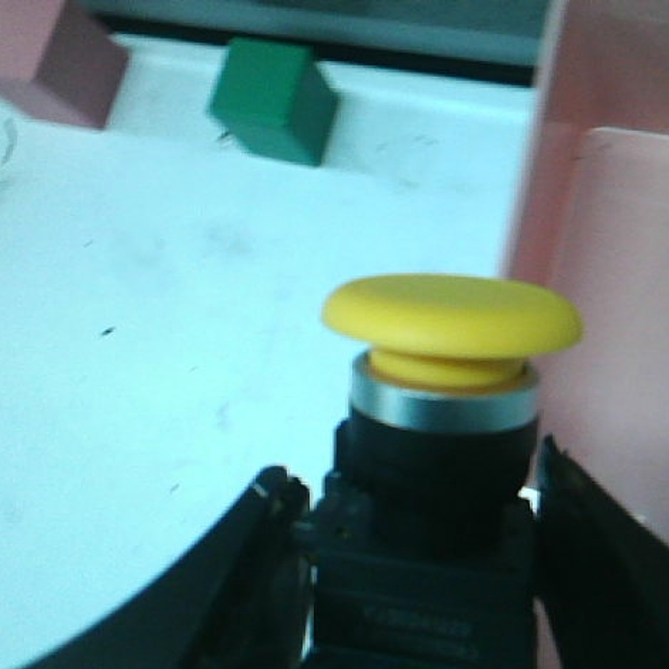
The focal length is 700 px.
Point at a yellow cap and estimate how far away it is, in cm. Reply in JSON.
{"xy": [443, 333], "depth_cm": 8.7}
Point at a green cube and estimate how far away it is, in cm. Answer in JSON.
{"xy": [273, 100], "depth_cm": 36.8}
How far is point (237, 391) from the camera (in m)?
0.39
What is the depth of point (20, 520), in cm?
39.7
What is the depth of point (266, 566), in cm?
8.5
